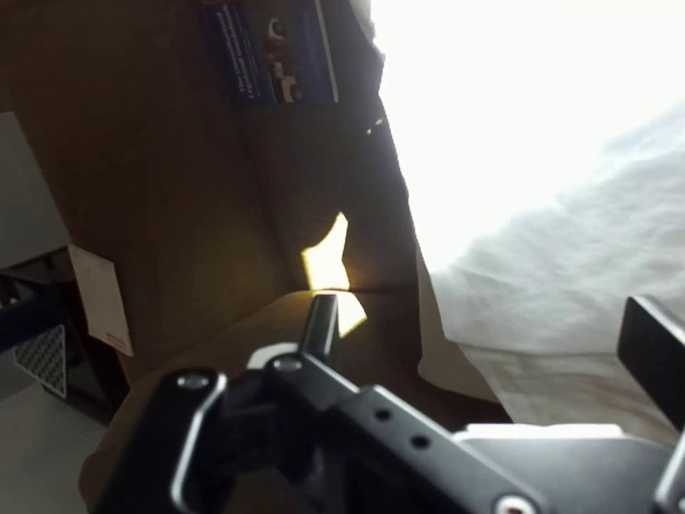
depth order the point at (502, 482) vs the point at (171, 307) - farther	The point at (171, 307)
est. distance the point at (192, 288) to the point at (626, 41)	83 centimeters
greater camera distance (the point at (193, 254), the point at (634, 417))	The point at (193, 254)
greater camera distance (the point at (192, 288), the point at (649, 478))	The point at (192, 288)
